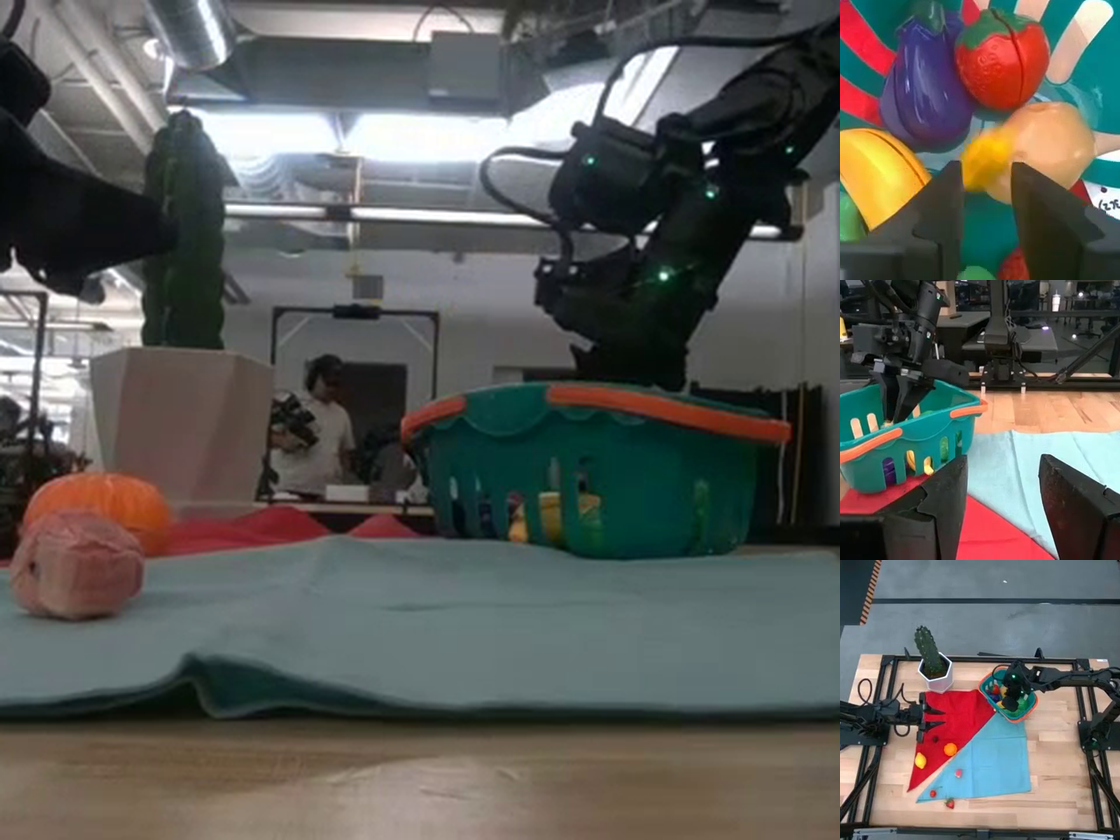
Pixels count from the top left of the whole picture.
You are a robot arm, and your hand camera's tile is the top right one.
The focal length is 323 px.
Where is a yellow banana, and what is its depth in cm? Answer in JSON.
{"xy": [877, 174], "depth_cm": 13.7}
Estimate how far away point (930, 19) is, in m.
0.155
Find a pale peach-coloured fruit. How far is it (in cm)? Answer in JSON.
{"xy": [1048, 147], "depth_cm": 13.6}
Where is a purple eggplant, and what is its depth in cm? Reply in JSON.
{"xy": [926, 87], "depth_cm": 15.0}
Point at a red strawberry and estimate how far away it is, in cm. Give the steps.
Location: (1003, 53)
Endpoints: (987, 107), (1012, 14)
Size in pixels = √((1012 − 987)² + (107 − 14)²) = 96 px
True size ≈ 4.4 cm
Depth = focal length × true size ÷ size in pixels = 323 × 4.4 ÷ 96 = 14.8 cm
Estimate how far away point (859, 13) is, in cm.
13.7
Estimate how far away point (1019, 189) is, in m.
0.097
